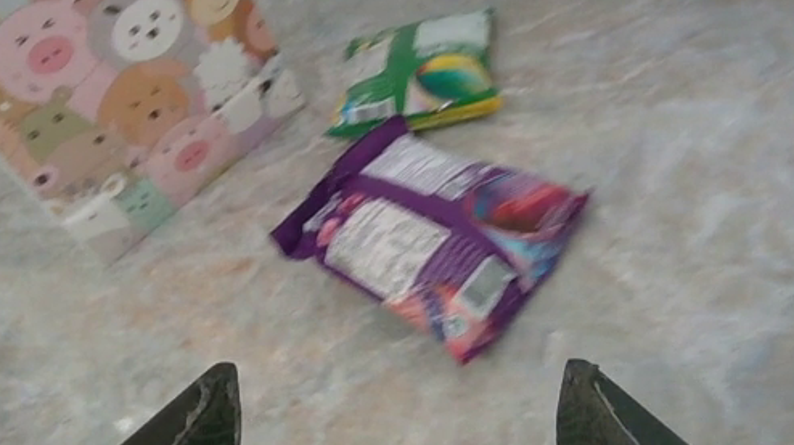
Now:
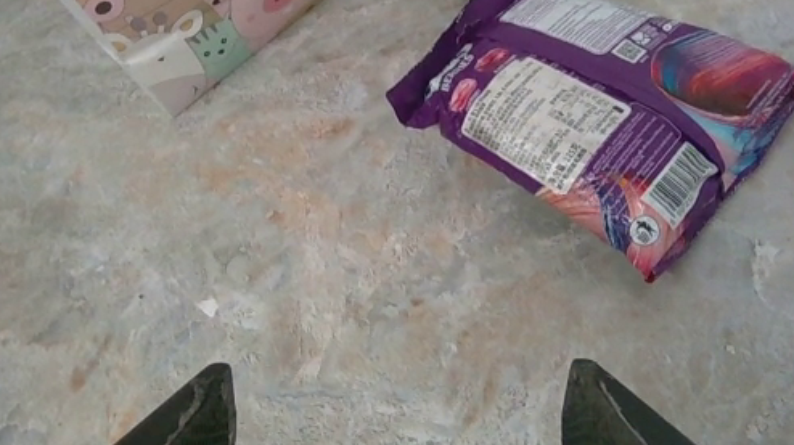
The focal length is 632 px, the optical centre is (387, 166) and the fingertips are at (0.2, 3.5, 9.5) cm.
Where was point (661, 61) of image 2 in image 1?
[475, 196]
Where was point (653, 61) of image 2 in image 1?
[469, 197]
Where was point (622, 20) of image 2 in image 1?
[450, 166]
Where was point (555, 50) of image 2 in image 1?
[397, 193]
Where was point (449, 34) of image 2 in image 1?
[322, 185]
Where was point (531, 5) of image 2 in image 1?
[385, 159]
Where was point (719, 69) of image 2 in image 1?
[520, 200]
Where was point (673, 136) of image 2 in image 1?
[480, 251]
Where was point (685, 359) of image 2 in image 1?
[495, 426]
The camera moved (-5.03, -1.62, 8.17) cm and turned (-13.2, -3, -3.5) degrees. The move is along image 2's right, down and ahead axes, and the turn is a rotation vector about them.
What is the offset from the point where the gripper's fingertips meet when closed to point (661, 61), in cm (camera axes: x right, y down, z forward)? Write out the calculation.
Same point in image 1: (475, 196)
Lens distortion: small
Without the rotation = (475, 196) rotated by (13.2, 3, 3.5) degrees = (513, 55)
Parallax in x = 513 - 661 = -148 px
Pixels from centre = 513 - 387 = 126 px
Depth = (focal length * move right - pixels from centre * move ahead) / parallax = (632 * (-5.03) - 126 * 8.17) / (-148) = (-3178.96 - 1029.42) / (-148) = -4208.38 / (-148) = 28.4 cm
Right of the camera = (x - centre x) * depth / focal length = (661 - 387) * 28.4 / 632 = 12.3 cm
Down from the camera = (y - centre y) * depth / focal length = (61 - 166) * 28.4 / 632 = -4.7 cm
Offset = (right, down, depth) - fingertips = (12.3, -4.7, 28.4) - (0.2, 3.5, 9.5) = (12.1, -8.2, 18.9) cm
Between the fingers? no
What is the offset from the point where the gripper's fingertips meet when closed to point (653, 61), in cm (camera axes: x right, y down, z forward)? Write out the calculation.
Same point in image 1: (469, 197)
Lens distortion: small
Without the rotation = (469, 197) rotated by (13.2, 3, 3.5) degrees = (507, 56)
Parallax in x = 507 - 653 = -146 px
Pixels from centre = 507 - 387 = 120 px
Depth = (focal length * move right - pixels from centre * move ahead) / parallax = (632 * (-5.03) - 120 * 8.17) / (-146) = (-3178.96 - 980.4) / (-146) = -4159.36 / (-146) = 28.5 cm
Right of the camera = (x - centre x) * depth / focal length = (653 - 387) * 28.5 / 632 = 12.0 cm
Down from the camera = (y - centre y) * depth / focal length = (61 - 166) * 28.5 / 632 = -4.7 cm
Offset = (right, down, depth) - fingertips = (12.0, -4.7, 28.5) - (0.2, 3.5, 9.5) = (11.8, -8.2, 19.0) cm
Between the fingers? no
